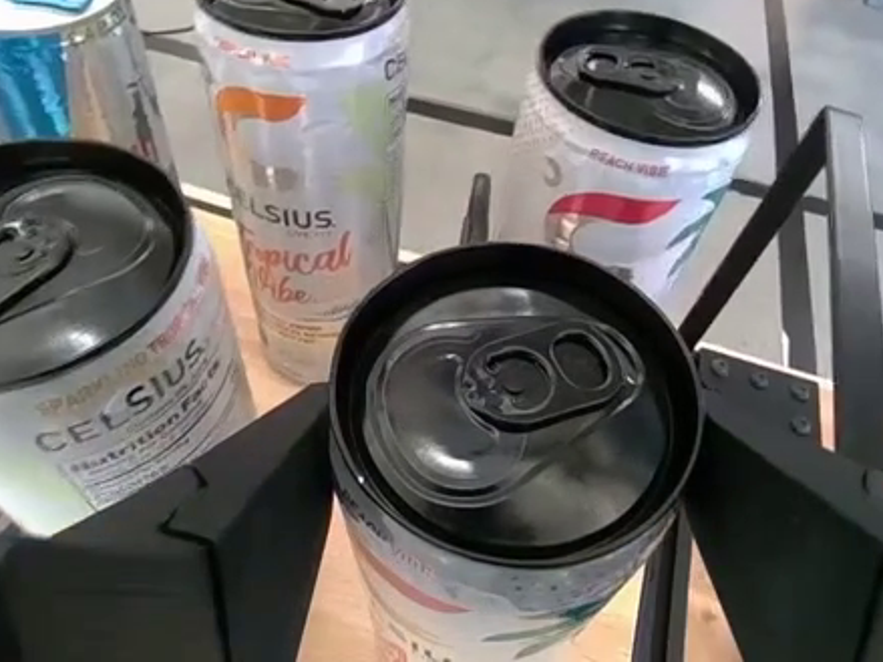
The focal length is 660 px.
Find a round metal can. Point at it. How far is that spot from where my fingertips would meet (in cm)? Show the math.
Where the fingertips would meet: pixel (508, 414), depth ≈ 10.9 cm
Round metal can: pixel (642, 101), depth ≈ 15.3 cm
Ahead = object depth - fingertip depth = 15.3 - 10.9 = 4.4 cm
Right of the fingertips ≈ 3.6 cm
Down from the fingertips ≈ -6.6 cm
Total distance = sqrt(ahead^2 + right^2 + down^2) = sqrt(4.4^2 + 3.6^2 + (-6.6)^2) = 8.7 cm
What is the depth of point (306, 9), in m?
0.16
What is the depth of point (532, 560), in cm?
8.6
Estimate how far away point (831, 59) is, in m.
2.18
